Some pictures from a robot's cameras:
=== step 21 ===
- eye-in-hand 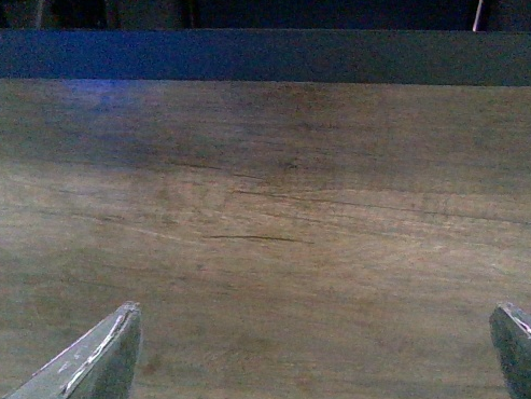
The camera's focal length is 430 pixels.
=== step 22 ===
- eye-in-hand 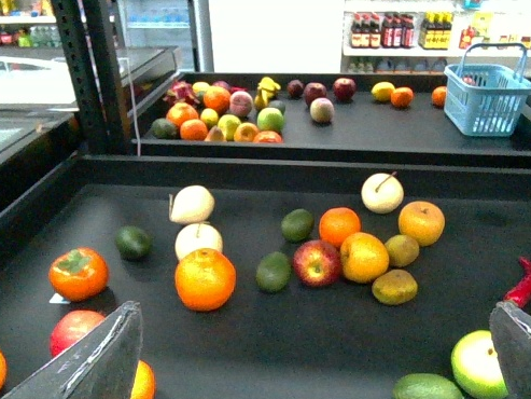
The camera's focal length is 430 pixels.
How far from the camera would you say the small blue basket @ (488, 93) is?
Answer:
1344 mm.
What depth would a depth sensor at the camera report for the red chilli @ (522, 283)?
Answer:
717 mm.
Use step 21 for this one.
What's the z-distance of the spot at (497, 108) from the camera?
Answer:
267 mm.
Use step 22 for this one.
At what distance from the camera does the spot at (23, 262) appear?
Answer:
832 mm.
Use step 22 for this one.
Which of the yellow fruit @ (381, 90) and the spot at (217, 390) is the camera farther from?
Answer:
The yellow fruit @ (381, 90).
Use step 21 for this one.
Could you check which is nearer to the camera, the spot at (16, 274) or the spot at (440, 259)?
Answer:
The spot at (440, 259).
